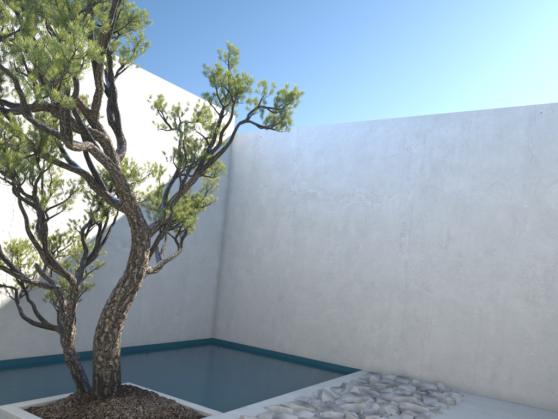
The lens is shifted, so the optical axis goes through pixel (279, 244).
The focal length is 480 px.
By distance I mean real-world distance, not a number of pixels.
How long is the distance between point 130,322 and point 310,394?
7.53 feet

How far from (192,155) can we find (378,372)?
3.15 m

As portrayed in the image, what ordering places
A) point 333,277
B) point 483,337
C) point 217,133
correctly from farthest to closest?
point 333,277
point 483,337
point 217,133

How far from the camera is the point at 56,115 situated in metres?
2.82

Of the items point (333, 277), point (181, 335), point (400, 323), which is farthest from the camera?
point (181, 335)

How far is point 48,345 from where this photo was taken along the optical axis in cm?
447

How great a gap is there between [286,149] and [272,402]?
336 centimetres

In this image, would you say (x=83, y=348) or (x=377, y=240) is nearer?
(x=83, y=348)

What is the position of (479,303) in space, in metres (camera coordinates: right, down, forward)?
(1.92, 0.56, 4.61)

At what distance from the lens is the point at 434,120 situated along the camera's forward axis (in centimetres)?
502

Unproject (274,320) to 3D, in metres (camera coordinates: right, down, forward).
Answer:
(-0.05, 0.93, 5.88)

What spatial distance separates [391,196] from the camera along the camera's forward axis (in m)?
5.20

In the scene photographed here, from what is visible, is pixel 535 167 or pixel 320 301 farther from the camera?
pixel 320 301

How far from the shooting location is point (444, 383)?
4721mm

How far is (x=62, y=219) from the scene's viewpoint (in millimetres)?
4525

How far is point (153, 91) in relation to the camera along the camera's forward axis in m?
5.34

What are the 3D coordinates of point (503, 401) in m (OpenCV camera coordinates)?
(2.05, 1.43, 4.39)

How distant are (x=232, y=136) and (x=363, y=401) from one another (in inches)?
91.1

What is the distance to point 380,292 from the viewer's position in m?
5.17

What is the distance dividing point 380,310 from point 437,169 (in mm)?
1583

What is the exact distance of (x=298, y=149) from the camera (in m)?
5.91

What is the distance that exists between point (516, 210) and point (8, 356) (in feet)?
15.6

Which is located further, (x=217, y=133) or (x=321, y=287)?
(x=321, y=287)
